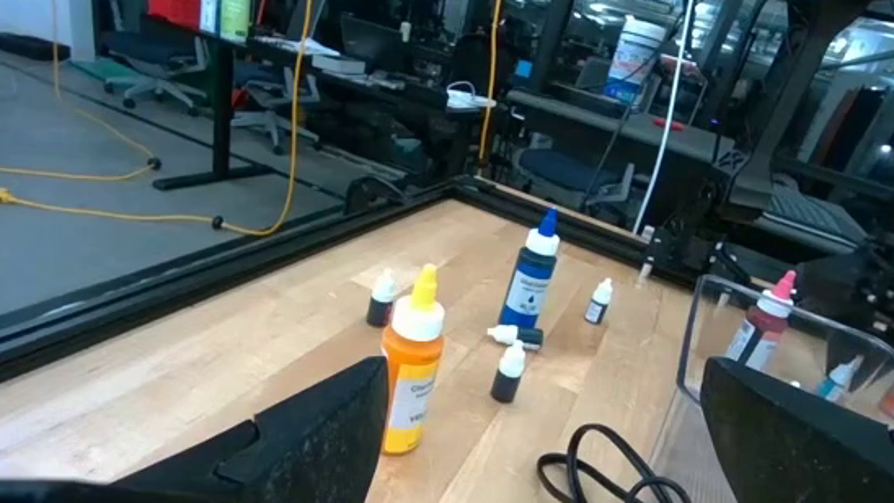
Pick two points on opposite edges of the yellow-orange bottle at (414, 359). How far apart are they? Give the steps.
Real size ≈ 2.9 cm
Endpoints: (387, 358), (438, 360)
Size in pixels = √((438 − 387)² + (360 − 358)²) = 51 px
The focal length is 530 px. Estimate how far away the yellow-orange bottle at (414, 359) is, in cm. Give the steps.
Depth = focal length × real size / size in pixels = 530 × 2.9 / 51 = 30.1 cm
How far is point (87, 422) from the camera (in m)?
0.285
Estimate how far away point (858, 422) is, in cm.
7.4
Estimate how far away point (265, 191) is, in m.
2.886
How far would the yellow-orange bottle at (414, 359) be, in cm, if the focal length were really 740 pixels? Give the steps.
Depth = focal length × real size / size in pixels = 740 × 2.9 / 51 = 42.1 cm
